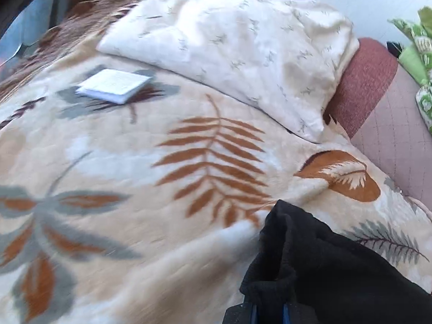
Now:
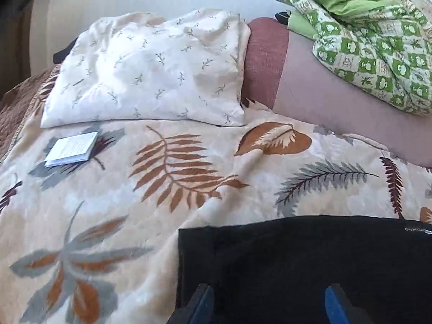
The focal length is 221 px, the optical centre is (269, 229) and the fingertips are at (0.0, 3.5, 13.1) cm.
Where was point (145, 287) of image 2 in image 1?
[111, 306]
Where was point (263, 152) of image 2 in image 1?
[328, 186]
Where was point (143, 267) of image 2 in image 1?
[119, 277]
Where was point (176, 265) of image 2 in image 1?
[160, 299]
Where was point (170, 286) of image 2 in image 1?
[142, 323]
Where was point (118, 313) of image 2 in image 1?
[67, 321]
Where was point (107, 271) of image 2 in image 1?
[76, 258]
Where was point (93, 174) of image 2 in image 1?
[118, 124]
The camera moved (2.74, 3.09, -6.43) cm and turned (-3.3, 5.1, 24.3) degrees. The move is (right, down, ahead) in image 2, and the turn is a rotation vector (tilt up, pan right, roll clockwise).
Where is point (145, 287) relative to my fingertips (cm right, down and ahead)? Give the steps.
In image 1: (111, 306)
Lens distortion: too large to triangulate
Estimated depth ≈ 16.1 cm
Right of the camera ≈ -10.6 cm
Down from the camera ≈ 4.9 cm
Offset = (right, down, depth) - fingertips = (-10.6, 4.9, 16.1) - (0.0, 3.5, 13.1) = (-10.6, 1.4, 3.0) cm
Between the fingers? no
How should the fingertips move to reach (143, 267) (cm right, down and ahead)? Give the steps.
In image 1: (119, 277)
Lens distortion: too large to triangulate
Estimated depth ≈ 17.8 cm
Right of the camera ≈ -11.7 cm
Down from the camera ≈ 3.5 cm
Offset = (right, down, depth) - fingertips = (-11.7, 3.5, 17.8) - (0.0, 3.5, 13.1) = (-11.7, 0.0, 4.7) cm
Between the fingers? no
